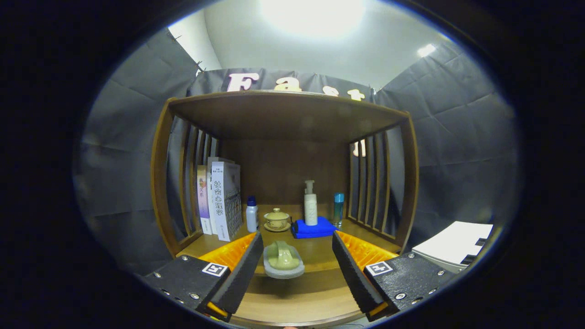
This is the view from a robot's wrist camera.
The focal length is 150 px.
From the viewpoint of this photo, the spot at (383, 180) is 37.5 cm away.
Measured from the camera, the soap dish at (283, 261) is 21.3 cm away.
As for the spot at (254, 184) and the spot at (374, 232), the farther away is the spot at (254, 184).
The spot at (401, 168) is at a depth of 92.6 cm.
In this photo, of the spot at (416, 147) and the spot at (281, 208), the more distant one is the spot at (281, 208).
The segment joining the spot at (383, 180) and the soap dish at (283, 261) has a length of 34.8 cm.
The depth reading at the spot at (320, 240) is 37.6 cm.
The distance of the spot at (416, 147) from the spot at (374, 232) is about 30.1 cm.
